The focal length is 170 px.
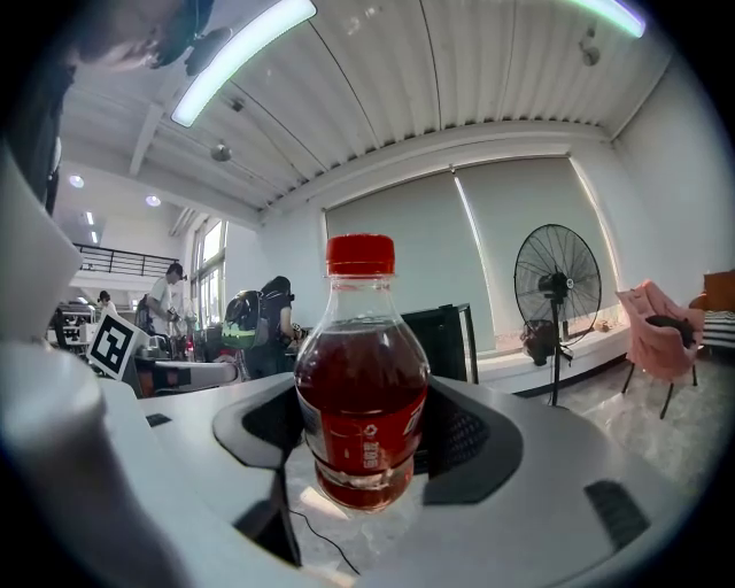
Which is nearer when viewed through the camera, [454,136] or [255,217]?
[454,136]

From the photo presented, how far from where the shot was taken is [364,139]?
5.295ft

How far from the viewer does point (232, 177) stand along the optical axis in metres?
1.653

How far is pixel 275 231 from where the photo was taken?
2447 mm

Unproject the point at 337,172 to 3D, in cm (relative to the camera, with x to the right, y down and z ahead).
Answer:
(-39.8, -150.4, 197.2)

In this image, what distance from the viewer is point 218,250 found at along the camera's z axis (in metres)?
3.626

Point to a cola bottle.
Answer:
[362, 391]

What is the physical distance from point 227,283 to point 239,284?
18.89 inches

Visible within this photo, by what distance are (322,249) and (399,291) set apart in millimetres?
1109

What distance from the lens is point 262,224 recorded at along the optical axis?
2.578 m

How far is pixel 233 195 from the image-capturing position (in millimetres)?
2011

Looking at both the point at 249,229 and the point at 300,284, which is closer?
the point at 300,284

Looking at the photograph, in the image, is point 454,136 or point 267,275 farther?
point 267,275

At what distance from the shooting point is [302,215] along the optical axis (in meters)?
2.255

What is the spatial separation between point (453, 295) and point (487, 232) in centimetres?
78.7

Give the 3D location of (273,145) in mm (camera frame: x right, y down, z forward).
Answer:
(-1018, -1566, 1420)

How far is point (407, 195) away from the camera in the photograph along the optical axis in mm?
1933

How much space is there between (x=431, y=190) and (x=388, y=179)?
52.6 cm
